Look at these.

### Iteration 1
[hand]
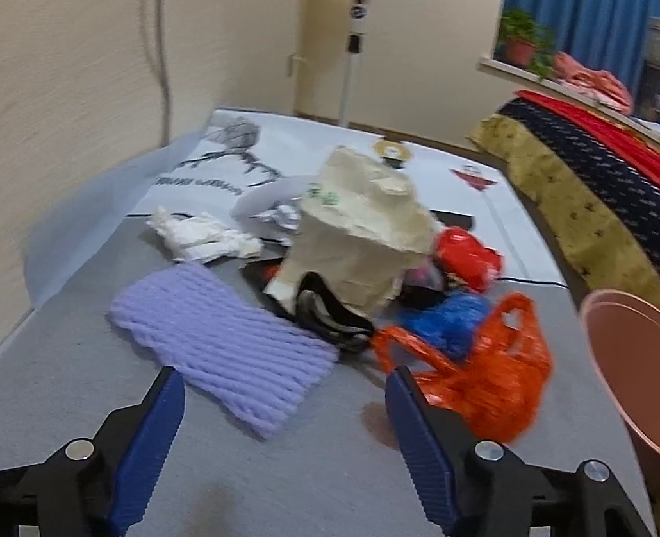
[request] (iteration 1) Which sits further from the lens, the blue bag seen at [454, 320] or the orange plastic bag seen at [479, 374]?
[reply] the blue bag

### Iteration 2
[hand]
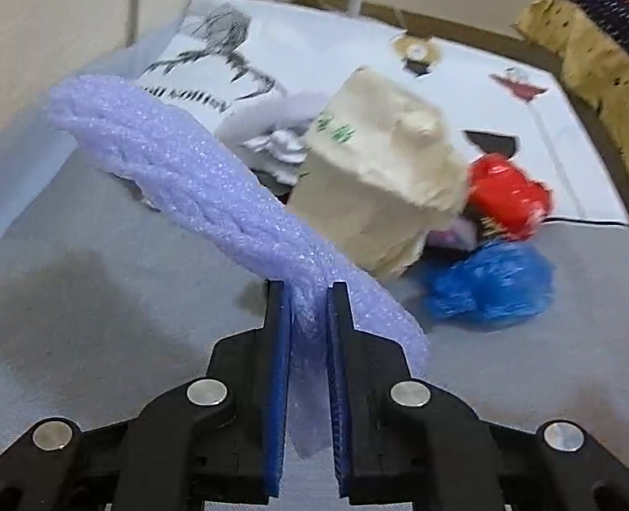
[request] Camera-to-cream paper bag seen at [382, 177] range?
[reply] 26.4 cm
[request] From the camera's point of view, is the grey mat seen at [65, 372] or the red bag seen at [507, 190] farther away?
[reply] the red bag
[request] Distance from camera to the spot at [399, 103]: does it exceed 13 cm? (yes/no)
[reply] yes
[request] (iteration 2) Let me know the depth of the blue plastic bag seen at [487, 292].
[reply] 27.5 cm

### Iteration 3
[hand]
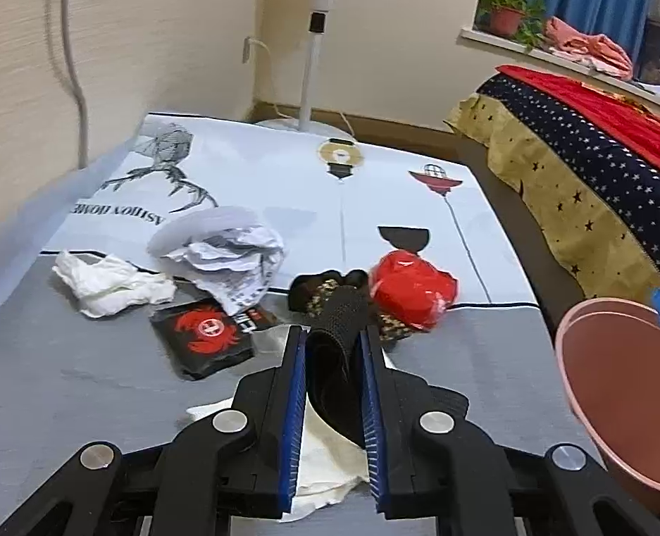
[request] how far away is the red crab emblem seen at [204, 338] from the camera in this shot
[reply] 29.6 cm
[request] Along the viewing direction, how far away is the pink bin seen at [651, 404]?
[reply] 40.7 cm

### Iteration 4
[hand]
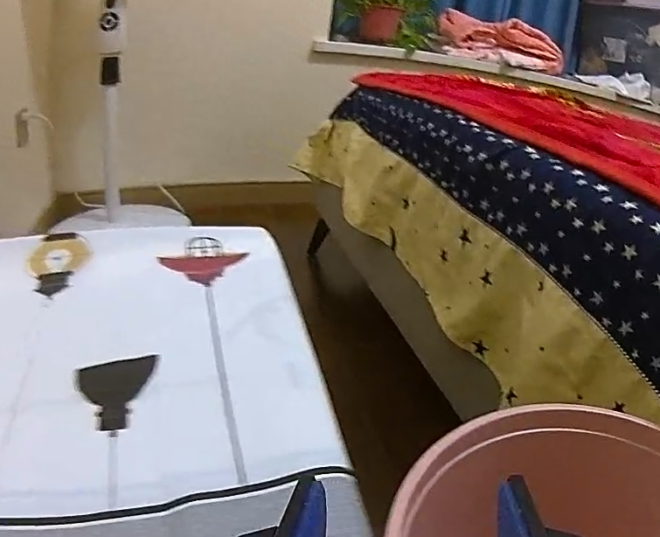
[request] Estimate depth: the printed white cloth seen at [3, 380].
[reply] 30.2 cm
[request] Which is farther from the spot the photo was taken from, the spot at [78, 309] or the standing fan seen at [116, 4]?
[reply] the standing fan seen at [116, 4]
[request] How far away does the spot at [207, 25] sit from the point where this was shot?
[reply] 133.7 cm
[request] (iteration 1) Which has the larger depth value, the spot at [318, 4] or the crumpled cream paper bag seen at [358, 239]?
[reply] the spot at [318, 4]
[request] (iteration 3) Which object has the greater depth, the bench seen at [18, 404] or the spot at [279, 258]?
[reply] the spot at [279, 258]
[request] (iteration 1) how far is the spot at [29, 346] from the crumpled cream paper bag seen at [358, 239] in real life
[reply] 24.2 cm
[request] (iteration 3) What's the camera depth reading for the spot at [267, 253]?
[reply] 36.2 cm
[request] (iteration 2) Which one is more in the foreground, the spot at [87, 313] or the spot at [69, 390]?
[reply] the spot at [69, 390]
